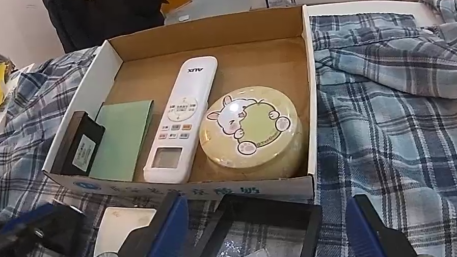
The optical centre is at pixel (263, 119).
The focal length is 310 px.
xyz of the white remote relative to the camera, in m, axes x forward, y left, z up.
(0.267, 0.071, -0.002)
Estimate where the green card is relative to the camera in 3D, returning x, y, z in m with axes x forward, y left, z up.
(0.282, 0.136, -0.017)
